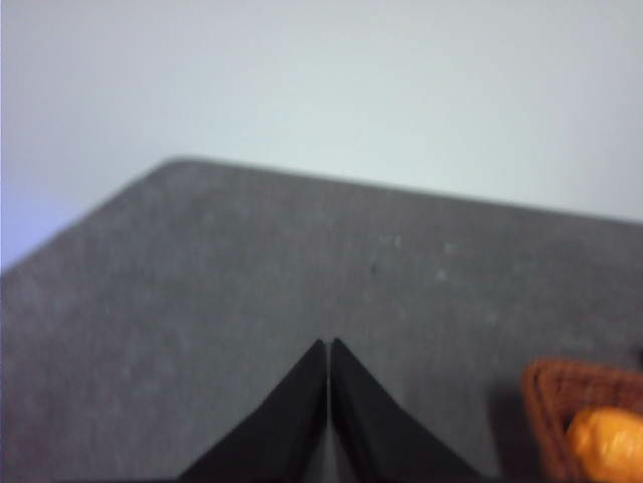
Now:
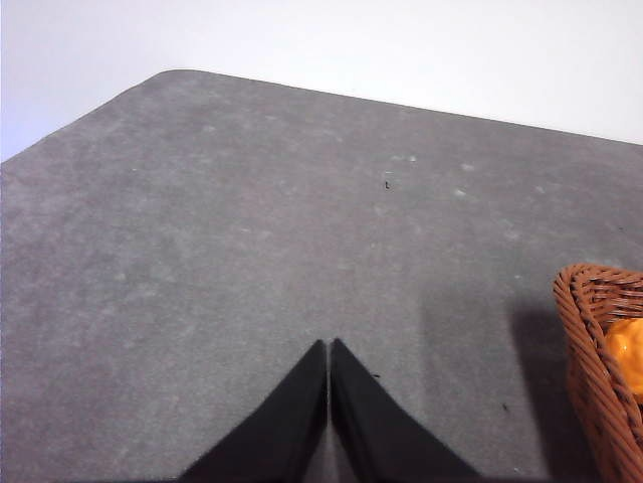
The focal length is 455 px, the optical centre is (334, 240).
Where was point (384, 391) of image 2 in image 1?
on the gripper
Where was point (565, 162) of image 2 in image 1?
[540, 240]
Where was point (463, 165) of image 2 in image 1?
[445, 246]
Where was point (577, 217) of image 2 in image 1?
[551, 297]
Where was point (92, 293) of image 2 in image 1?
[101, 389]
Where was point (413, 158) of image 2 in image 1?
[398, 240]
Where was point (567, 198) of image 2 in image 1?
[542, 277]
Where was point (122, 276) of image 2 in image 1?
[127, 370]
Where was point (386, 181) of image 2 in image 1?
[373, 265]
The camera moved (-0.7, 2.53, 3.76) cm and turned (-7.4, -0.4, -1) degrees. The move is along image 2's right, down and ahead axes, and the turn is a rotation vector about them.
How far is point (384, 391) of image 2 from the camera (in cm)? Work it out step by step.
Match in image 1: it moves with the camera, so can't triangulate
Estimated depth ≈ 9.6 cm
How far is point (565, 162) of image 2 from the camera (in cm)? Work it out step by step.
Match in image 1: (540, 240)
Lens distortion: small
Without the rotation = (540, 240) rotated by (7.4, 0.4, 1) degrees = (546, 184)
Shift in y = 184 − 162 = 22 px
Pixels from centre = 184 − 240 = -56 px
Depth = (focal length × move down − pixels from centre × move ahead) ÷ shift = (455 × 2.53 − (-56) × 3.76) ÷ 22 = (1151.15 − (-210.56)) ÷ 22 = 1361.71 ÷ 22 = 61.9 cm
